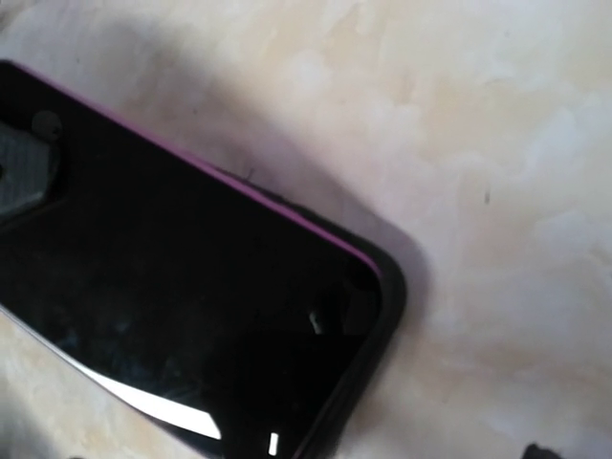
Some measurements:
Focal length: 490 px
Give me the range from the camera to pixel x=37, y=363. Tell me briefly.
19.8 cm.
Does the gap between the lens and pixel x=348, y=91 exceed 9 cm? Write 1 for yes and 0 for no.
1
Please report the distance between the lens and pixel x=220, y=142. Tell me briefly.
16.2 cm from the camera.
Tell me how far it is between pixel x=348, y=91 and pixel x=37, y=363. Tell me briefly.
17.6 cm
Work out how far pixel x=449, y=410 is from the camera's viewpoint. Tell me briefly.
The depth is 11.5 cm.
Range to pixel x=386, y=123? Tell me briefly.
It's 13.4 cm away.
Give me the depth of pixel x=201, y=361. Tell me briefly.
Estimated at 12.4 cm.
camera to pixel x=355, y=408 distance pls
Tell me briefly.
Depth: 12.5 cm.
